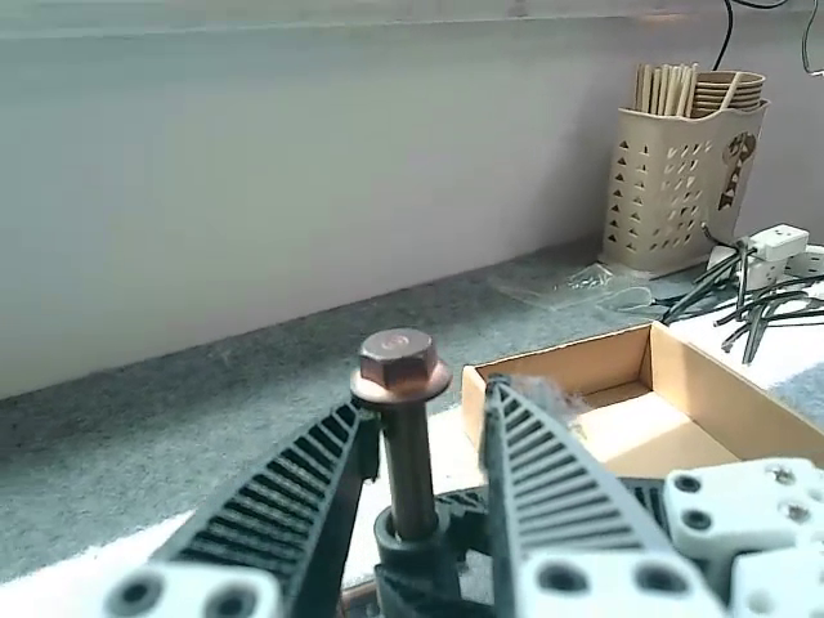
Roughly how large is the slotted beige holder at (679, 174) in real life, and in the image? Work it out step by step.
Actual size ≈ 15.2 cm
Edges: (667, 273), (692, 118)
Apparent size = √((692 − 667)² + (273 − 118)²) = 157 px
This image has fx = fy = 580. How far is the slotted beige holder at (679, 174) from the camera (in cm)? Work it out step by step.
Distance = focal length × actual size ÷ apparent size = 580 × 15.2 ÷ 157 = 56.2 cm
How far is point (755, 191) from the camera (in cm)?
77.4
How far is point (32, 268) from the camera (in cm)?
40.7
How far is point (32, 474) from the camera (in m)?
0.360
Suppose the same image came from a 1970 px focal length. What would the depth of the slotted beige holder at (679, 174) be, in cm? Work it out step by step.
Distance = focal length × actual size ÷ apparent size = 1970 × 15.2 ÷ 157 = 190.7 cm
